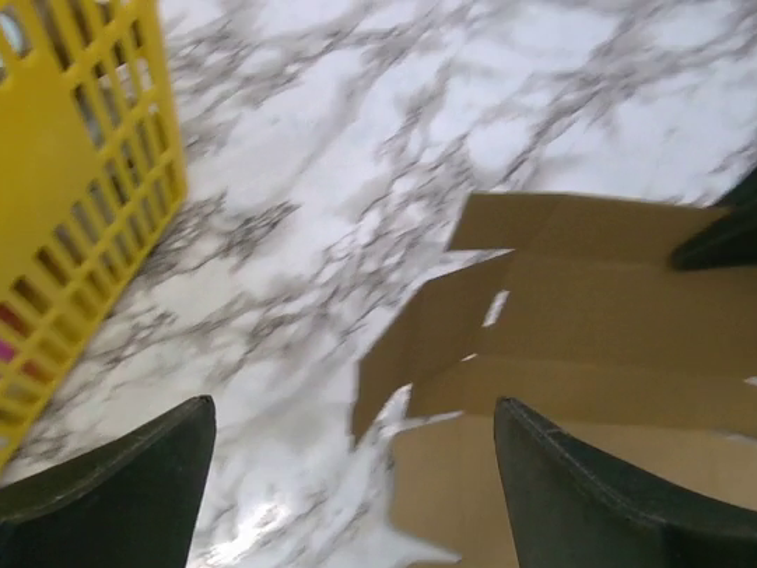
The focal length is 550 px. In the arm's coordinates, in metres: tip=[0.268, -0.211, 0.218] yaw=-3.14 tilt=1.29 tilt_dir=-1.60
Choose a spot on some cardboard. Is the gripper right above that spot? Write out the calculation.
Cardboard: at (634, 353)
Going straight down, the gripper lands at: (331, 507)
Error right in the image ≈ 0.166 m
Error up in the image ≈ 0.077 m
Image right, in the arm's axes = (cos(yaw), sin(yaw)) = (cos(-3.14), sin(-3.14)) = (-1.000, -0.002)
Image up, in the arm's axes = (-sin(yaw), cos(yaw)) = (0.002, -1.000)
Move = error right × image right + error up × image up = 0.166 × (-1.000, -0.002) + 0.077 × (0.002, -1.000) = (-0.166, -0.077) m
Goal = tip + move = (0.268, -0.211) + (-0.166, -0.077) = (0.102, -0.288) m
Distance to move = √((-0.166)² + (-0.077)²) = 0.183 m
Lined up (within 0.02 m)? 0.183 ≥ 0.02, so no
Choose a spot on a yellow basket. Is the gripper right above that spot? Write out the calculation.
Yellow basket: at (56, 167)
Going straight down, the gripper lands at: (331, 507)
Error right in the image ≈ -0.135 m
Error up in the image ≈ 0.132 m
Image right, in the arm's axes = (cos(yaw), sin(yaw)) = (cos(-3.14), sin(-3.14)) = (-1.000, -0.002)
Image up, in the arm's axes = (-sin(yaw), cos(yaw)) = (0.002, -1.000)
Move = error right × image right + error up × image up = -0.135 × (-1.000, -0.002) + 0.132 × (0.002, -1.000) = (0.135, -0.132) m
Goal = tip + move = (0.268, -0.211) + (0.135, -0.132) = (0.403, -0.343) m
Distance to move = √(0.135² + (-0.132)²) = 0.189 m
Lined up (within 0.02 m)? 0.189 ≥ 0.02, so no
